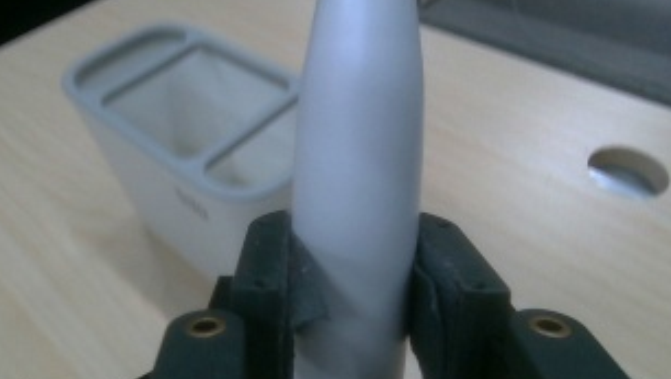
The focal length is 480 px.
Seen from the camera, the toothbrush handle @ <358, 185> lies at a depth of 0.083 m.
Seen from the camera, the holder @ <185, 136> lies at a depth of 0.314 m.
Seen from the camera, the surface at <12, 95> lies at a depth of 0.416 m.
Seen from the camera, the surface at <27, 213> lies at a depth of 0.322 m.
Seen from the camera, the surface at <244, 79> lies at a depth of 0.254 m.
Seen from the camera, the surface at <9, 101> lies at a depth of 0.410 m.
